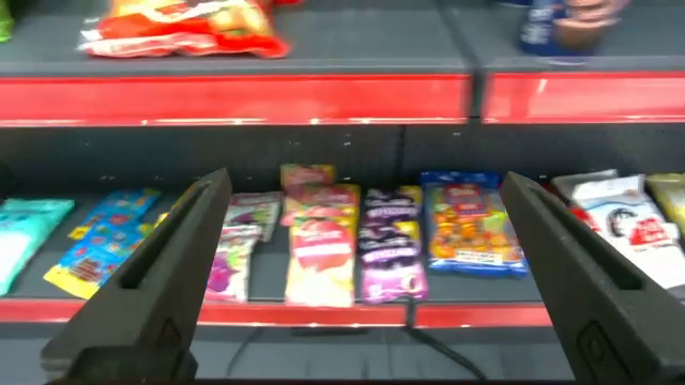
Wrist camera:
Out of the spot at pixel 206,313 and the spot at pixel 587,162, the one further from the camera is the spot at pixel 587,162.
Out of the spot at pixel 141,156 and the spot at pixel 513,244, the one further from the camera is the spot at pixel 141,156.
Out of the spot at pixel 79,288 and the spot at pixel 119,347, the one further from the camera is the spot at pixel 79,288.
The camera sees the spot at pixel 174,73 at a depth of 29 cm.
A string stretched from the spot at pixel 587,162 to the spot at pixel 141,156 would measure 95 cm.
